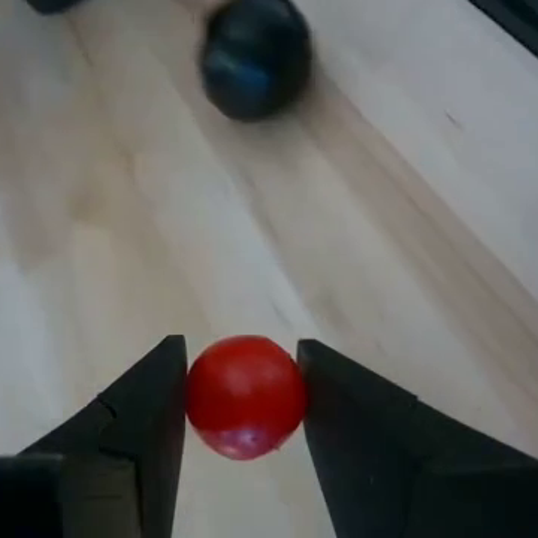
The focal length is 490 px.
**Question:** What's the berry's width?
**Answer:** Around 2.3 cm across.

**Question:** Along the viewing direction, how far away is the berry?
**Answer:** The berry sits about 8.9 cm away.

